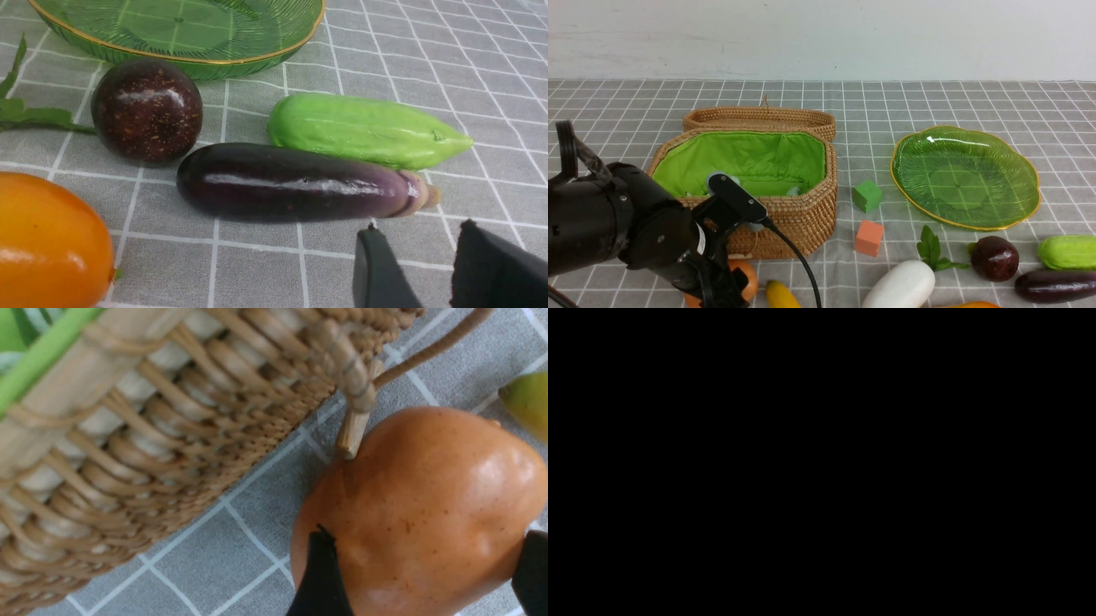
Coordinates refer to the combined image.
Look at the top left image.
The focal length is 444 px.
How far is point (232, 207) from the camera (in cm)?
23.7
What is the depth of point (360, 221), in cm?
27.0
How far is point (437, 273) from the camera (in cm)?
25.3
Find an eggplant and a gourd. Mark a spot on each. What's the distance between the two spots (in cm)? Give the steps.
Eggplant: at (287, 184), depth ≈ 24.0 cm
Gourd: at (360, 129), depth ≈ 27.2 cm
Offset across the image ≈ 5.7 cm
Depth offset = 27.2 − 24.0 = 3.2 cm
Distance = √(offset across the image² + depth offset²) = √(5.7² + 3.2²) = 6.5 cm
